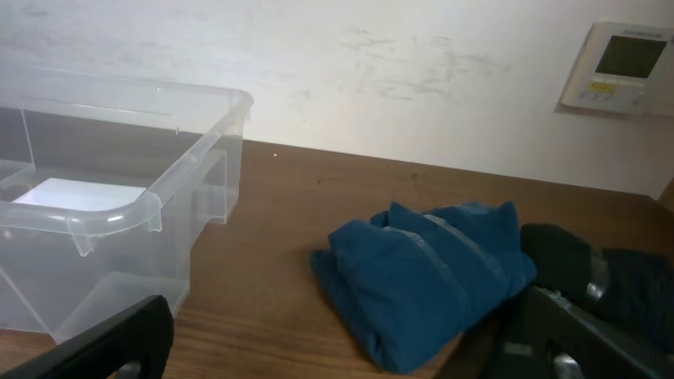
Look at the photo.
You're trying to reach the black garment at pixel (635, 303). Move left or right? Confirmed: right.
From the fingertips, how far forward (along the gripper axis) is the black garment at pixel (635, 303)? Looks like 17.8 cm.
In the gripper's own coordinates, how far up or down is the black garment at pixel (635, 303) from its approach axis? It's 16.3 cm down.
